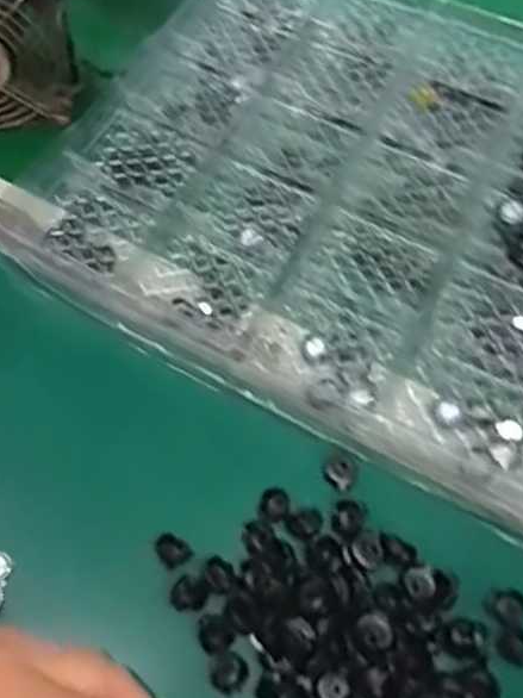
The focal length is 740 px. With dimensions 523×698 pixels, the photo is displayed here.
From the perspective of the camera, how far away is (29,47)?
1.316 ft

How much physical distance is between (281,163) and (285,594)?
23.7 centimetres

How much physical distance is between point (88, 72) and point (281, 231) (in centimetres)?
18.3

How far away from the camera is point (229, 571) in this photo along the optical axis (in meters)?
0.340

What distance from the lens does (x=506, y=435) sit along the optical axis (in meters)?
0.370

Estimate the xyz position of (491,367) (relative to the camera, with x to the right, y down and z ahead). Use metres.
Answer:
(0.112, 0.008, 0.385)

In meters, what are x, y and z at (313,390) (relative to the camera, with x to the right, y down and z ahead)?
(0.025, 0.019, 0.374)

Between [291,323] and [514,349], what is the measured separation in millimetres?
113

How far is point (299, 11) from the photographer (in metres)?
0.488

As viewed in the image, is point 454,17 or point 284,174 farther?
point 454,17

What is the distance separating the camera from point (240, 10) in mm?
489

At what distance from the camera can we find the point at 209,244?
0.395 meters

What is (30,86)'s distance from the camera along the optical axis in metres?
0.424

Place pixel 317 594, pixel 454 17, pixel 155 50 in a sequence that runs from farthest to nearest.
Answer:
pixel 454 17 > pixel 155 50 > pixel 317 594

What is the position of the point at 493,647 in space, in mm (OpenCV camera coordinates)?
(96, 125, 341)

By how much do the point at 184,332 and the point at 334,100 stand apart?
0.188 metres

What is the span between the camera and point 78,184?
402 mm

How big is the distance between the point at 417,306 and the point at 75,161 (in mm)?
200

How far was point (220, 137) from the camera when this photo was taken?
1.419 feet

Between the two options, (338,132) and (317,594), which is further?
(338,132)

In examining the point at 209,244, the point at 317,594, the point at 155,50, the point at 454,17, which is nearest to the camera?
the point at 317,594

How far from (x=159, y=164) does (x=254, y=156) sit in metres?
0.057

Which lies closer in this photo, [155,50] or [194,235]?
[194,235]
